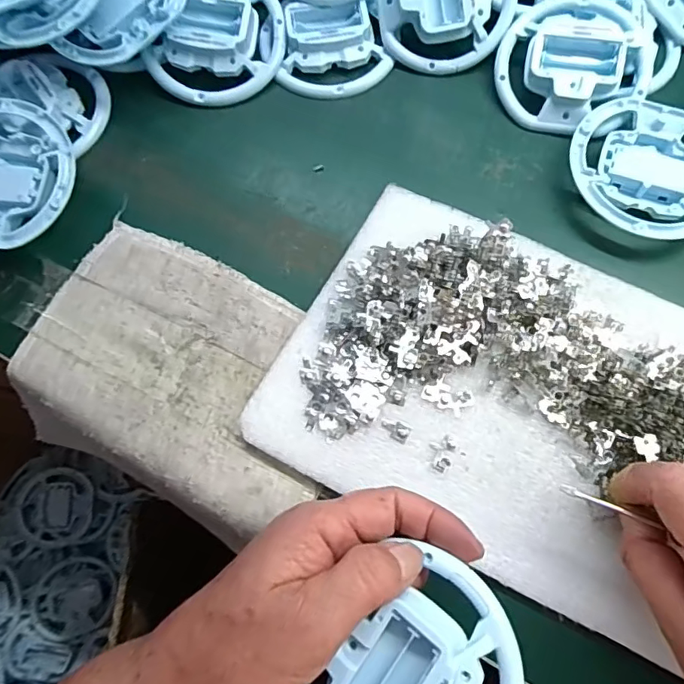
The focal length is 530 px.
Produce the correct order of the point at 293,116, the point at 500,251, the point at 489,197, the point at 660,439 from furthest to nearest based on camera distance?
1. the point at 293,116
2. the point at 489,197
3. the point at 500,251
4. the point at 660,439

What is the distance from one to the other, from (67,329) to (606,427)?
32.4 cm

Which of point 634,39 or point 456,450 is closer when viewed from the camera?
point 456,450

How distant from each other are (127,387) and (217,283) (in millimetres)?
80

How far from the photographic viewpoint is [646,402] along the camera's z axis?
0.277m

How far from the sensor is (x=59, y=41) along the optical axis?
14.41 inches

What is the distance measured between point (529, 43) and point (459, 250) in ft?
0.564

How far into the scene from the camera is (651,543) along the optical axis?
23.7cm

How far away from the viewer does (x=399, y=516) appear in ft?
0.812

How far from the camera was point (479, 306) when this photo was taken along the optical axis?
0.295 meters

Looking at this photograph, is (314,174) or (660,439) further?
(314,174)

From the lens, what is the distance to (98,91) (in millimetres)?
397

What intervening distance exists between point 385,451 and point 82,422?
0.178 meters

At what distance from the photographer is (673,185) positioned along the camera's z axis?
323 mm

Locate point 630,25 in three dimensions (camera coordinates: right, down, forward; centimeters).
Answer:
(20.4, -22.4, 34.7)

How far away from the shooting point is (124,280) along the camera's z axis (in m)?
0.344

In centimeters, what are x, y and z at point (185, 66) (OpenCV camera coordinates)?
(-11.1, -20.0, 38.0)

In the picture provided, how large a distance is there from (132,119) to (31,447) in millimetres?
716

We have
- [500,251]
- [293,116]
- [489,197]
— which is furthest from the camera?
[293,116]

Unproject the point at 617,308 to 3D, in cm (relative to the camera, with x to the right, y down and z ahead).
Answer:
(16.7, -2.1, 30.6)

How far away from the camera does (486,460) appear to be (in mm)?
289

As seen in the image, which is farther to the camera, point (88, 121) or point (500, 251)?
point (88, 121)

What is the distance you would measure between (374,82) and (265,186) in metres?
0.116
